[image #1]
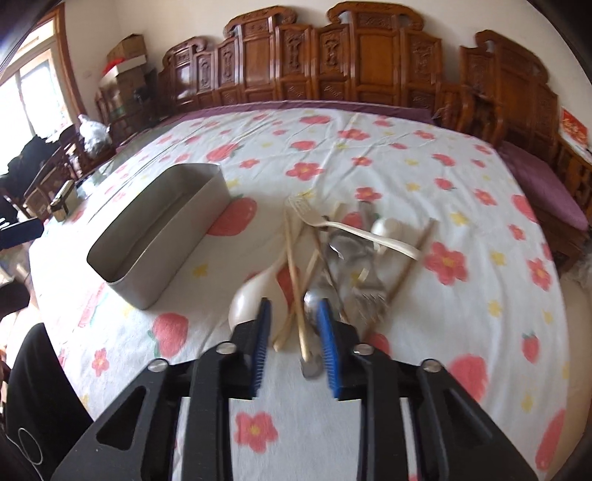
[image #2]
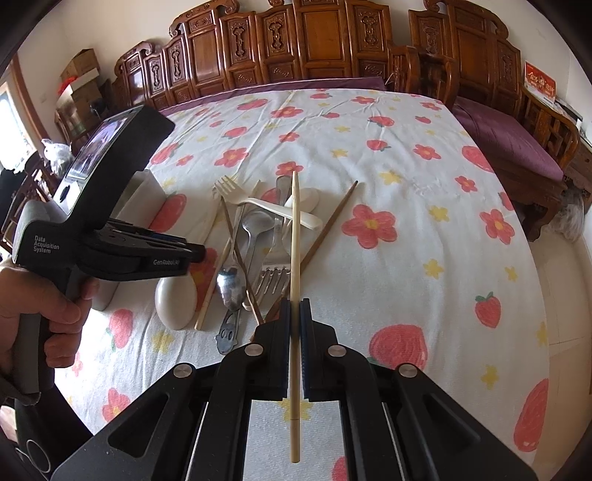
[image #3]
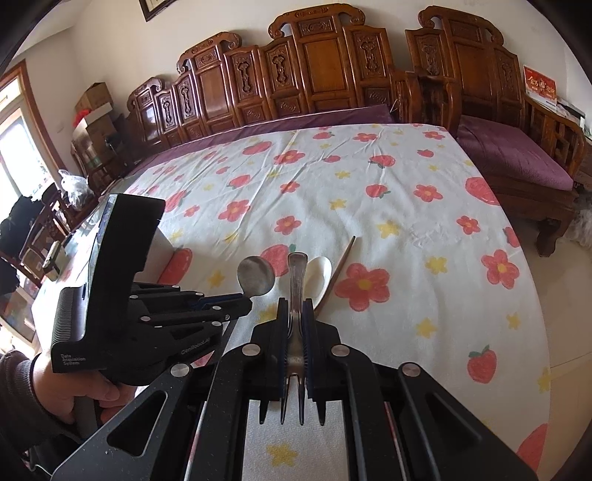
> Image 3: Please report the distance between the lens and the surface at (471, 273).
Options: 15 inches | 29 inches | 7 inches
7 inches
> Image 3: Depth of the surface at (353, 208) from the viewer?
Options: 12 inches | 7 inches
12 inches
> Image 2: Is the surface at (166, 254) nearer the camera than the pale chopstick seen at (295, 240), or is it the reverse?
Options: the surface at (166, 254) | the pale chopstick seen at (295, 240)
the surface at (166, 254)
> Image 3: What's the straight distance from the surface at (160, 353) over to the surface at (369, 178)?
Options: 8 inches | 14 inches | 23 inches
14 inches
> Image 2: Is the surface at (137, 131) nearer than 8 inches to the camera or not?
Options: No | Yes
Yes
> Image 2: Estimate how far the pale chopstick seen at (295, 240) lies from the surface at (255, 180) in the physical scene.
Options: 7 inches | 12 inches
7 inches
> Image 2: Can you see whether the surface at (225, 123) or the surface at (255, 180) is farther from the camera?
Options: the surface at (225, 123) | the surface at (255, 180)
the surface at (225, 123)
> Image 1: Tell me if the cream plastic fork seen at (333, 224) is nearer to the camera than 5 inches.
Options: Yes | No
No
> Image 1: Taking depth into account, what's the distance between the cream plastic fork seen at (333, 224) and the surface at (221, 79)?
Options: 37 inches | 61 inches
61 inches
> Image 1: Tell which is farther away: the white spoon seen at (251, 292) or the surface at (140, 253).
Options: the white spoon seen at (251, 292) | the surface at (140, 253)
the surface at (140, 253)
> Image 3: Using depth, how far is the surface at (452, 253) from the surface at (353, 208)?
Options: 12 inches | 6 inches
6 inches
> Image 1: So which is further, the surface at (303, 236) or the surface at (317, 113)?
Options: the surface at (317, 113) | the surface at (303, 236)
the surface at (317, 113)
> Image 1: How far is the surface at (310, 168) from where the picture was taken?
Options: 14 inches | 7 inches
14 inches
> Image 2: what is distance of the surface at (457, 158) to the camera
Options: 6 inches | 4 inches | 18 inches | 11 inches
11 inches
